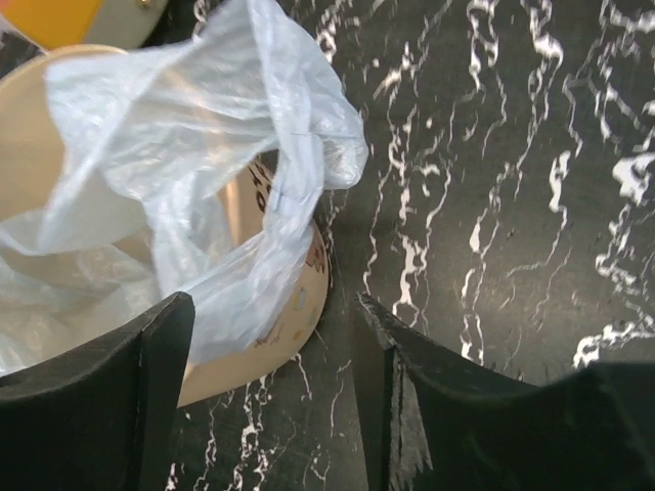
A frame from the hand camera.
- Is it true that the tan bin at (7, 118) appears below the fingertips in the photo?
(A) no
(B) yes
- A
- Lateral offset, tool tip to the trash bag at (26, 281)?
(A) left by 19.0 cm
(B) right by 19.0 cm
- A
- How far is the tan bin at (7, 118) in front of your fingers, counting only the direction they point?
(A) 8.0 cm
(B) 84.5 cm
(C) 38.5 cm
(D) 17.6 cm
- D
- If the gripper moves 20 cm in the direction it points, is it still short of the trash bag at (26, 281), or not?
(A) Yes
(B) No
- B
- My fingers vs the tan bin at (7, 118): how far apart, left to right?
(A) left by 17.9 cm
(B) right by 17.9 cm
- A
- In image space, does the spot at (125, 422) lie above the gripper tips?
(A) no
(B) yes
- A
